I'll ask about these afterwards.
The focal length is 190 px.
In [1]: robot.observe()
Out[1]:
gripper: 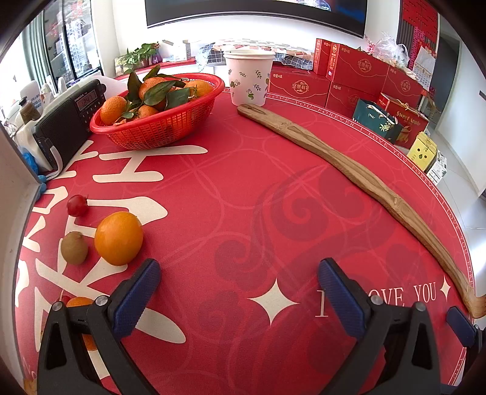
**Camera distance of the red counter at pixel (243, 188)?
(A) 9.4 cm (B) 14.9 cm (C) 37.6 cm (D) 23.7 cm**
B

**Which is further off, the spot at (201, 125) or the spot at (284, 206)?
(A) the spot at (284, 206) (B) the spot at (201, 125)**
B

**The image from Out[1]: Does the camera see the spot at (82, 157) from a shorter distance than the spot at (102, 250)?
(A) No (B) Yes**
A

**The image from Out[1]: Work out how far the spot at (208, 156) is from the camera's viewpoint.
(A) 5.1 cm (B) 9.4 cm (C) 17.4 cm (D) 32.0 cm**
C

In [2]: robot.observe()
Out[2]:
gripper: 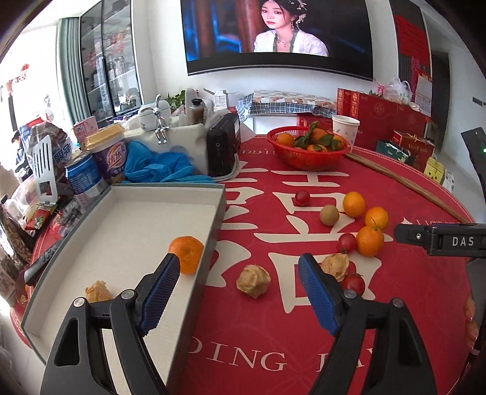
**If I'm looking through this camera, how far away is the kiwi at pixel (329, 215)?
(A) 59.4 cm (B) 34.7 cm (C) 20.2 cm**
C

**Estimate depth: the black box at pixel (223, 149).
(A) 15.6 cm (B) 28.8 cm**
B

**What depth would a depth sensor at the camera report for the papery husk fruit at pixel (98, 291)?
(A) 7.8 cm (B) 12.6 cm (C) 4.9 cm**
B

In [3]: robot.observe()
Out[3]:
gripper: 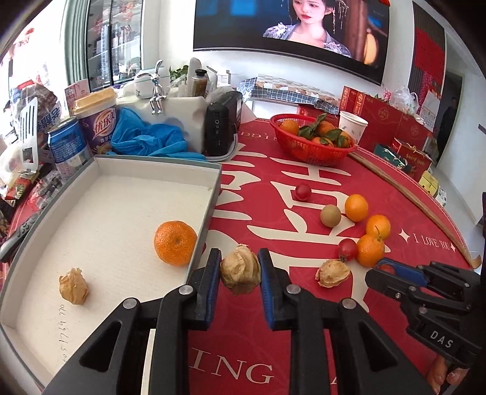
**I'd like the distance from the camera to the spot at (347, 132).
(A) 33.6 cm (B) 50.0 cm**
A

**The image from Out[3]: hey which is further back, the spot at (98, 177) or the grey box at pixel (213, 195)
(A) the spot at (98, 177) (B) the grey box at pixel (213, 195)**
A

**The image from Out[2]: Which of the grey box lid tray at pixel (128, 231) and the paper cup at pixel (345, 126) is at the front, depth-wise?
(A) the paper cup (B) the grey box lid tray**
B

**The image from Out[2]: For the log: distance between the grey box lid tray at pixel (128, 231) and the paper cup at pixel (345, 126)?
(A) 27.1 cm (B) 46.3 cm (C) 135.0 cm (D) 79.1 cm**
B

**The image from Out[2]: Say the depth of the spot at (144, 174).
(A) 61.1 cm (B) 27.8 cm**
B

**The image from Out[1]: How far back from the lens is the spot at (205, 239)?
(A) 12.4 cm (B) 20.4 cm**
A

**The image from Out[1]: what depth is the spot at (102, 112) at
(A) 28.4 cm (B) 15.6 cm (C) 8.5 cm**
B

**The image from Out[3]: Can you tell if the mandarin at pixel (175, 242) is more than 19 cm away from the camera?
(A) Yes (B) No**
B

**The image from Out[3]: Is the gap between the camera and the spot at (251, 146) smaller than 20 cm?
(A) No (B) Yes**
A

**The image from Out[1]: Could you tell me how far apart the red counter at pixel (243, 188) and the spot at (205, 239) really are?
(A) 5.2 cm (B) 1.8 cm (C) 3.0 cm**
A

